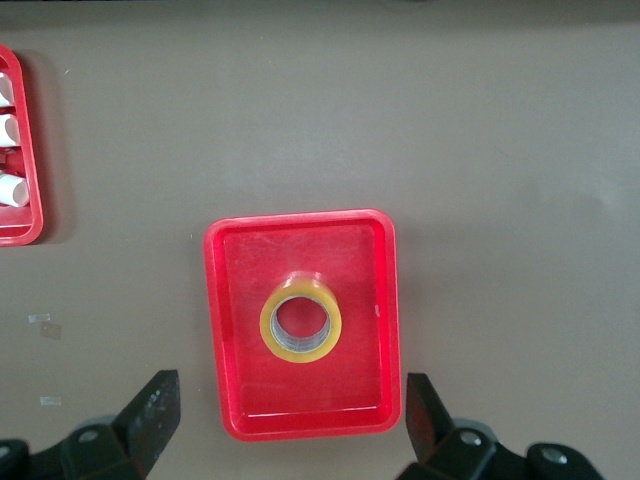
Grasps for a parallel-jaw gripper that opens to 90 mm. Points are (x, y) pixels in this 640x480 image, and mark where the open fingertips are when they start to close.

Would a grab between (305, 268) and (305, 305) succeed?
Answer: Yes

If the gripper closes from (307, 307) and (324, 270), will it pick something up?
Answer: Yes

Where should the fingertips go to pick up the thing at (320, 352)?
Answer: [[255, 310], [283, 314]]

